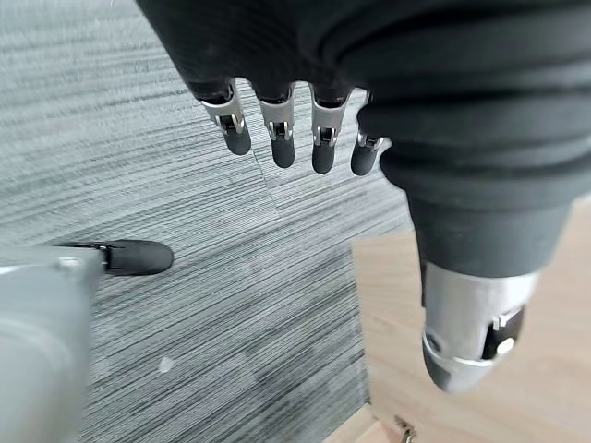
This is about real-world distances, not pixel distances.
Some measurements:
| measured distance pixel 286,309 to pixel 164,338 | 10.0 in |
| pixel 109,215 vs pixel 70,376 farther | Pixel 109,215 |
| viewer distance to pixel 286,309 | 26.1 in |
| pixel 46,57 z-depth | 20.1 in |
